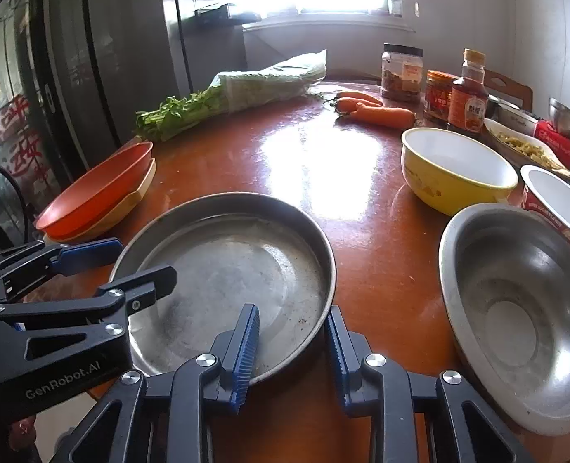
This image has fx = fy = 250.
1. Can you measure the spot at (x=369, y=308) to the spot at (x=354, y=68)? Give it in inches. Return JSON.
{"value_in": 55.3}
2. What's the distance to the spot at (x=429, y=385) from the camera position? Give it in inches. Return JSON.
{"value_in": 2.5}
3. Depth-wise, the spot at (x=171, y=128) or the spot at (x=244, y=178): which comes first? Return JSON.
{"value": "spot at (x=244, y=178)"}
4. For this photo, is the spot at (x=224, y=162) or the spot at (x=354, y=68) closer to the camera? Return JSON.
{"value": "spot at (x=224, y=162)"}
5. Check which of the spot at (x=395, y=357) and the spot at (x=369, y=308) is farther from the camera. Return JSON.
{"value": "spot at (x=369, y=308)"}
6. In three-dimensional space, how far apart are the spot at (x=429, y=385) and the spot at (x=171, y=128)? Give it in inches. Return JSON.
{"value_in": 16.8}
